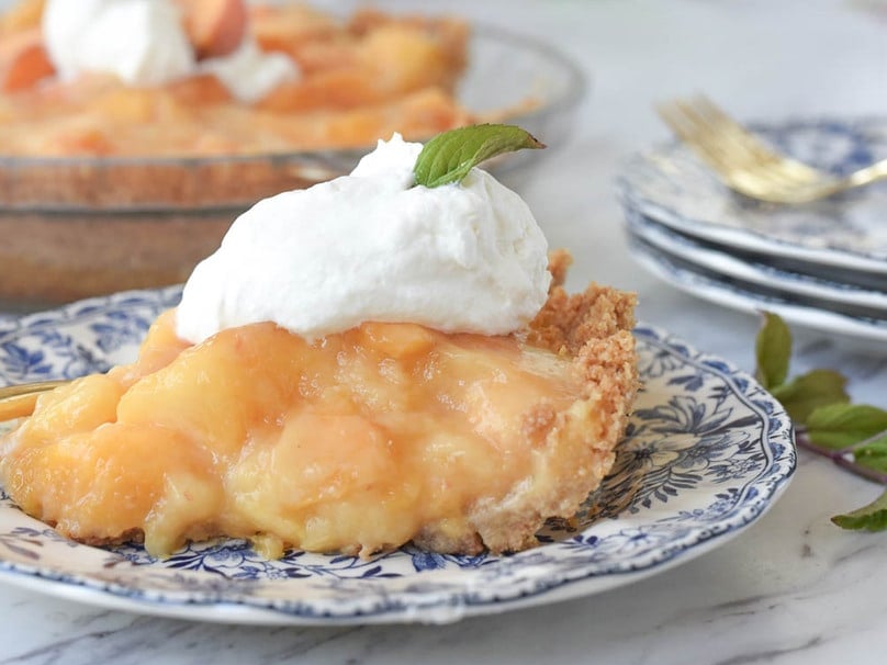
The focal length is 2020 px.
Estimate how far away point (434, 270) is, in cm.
37.8
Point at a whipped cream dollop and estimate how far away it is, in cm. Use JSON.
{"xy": [375, 256], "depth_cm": 37.7}
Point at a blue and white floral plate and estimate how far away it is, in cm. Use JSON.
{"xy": [612, 539], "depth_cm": 35.6}
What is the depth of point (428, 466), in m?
0.369
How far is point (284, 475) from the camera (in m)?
0.367
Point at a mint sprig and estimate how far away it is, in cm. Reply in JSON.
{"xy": [467, 150], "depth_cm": 38.3}
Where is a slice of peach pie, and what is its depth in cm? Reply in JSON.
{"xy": [336, 428], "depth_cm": 36.9}
